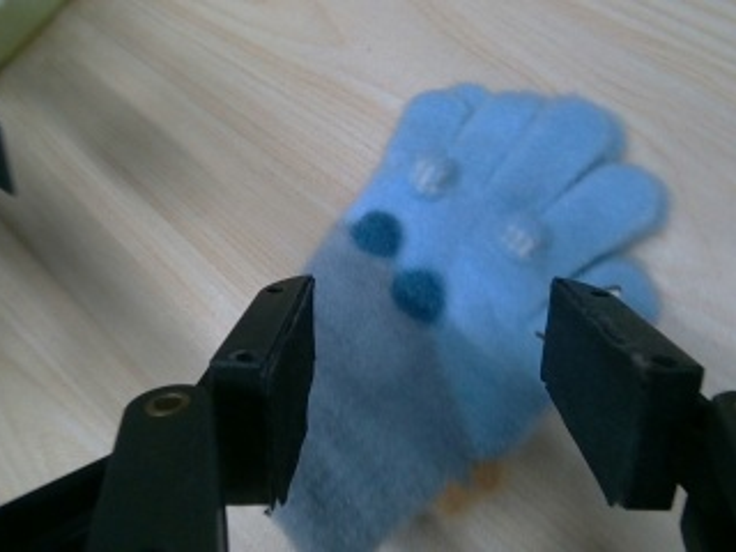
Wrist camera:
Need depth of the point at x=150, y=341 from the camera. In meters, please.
0.168

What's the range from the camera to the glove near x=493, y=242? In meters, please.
0.132

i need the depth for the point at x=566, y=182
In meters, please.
0.140

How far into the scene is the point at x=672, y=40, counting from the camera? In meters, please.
0.150

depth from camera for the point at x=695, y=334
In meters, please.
0.128

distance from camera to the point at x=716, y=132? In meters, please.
0.140

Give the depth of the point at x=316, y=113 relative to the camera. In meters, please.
0.176

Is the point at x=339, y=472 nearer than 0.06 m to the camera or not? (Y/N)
N

